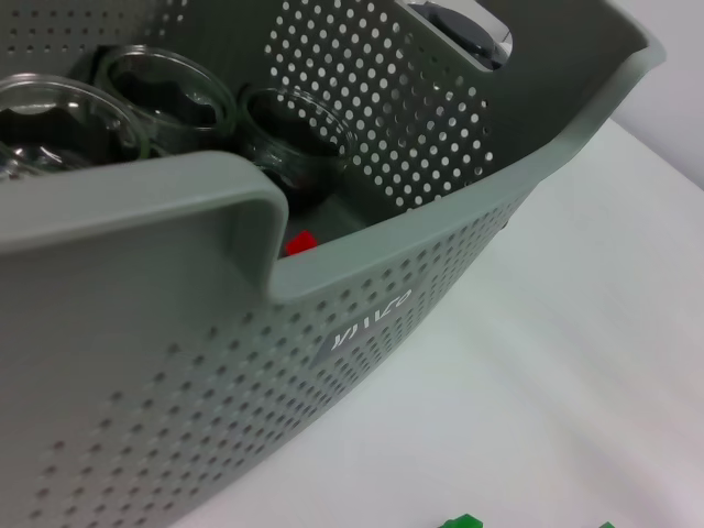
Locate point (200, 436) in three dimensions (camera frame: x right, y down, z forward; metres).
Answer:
(-0.040, 0.047, 0.188)

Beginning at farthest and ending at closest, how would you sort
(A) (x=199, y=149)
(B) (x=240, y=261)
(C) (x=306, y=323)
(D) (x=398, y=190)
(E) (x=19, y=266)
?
1. (D) (x=398, y=190)
2. (A) (x=199, y=149)
3. (C) (x=306, y=323)
4. (B) (x=240, y=261)
5. (E) (x=19, y=266)

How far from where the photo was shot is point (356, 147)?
16.82 inches

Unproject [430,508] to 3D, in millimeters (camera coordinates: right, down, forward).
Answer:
(40, 111, 313)

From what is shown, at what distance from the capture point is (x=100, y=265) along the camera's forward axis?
0.096m

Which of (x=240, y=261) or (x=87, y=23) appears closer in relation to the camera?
(x=240, y=261)

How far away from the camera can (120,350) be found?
0.121m

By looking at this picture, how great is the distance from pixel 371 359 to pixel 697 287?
0.449 meters

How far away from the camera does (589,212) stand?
0.625m

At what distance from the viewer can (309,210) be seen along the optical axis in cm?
42.2

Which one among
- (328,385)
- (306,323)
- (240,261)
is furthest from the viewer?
(328,385)

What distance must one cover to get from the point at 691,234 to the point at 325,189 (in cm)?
46.8

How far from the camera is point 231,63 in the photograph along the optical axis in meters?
0.444

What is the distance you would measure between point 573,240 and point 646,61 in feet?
1.060

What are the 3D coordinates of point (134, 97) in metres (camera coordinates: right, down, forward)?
(-0.120, -0.098, 0.385)

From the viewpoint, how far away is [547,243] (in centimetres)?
54.7

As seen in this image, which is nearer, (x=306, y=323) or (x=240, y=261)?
(x=240, y=261)

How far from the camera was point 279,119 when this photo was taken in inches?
17.49

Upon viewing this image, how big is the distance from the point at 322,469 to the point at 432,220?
0.534ft

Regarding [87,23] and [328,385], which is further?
[87,23]

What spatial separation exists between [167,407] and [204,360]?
0.053 ft

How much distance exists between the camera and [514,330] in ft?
1.452

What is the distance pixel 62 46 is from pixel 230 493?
26.0 cm
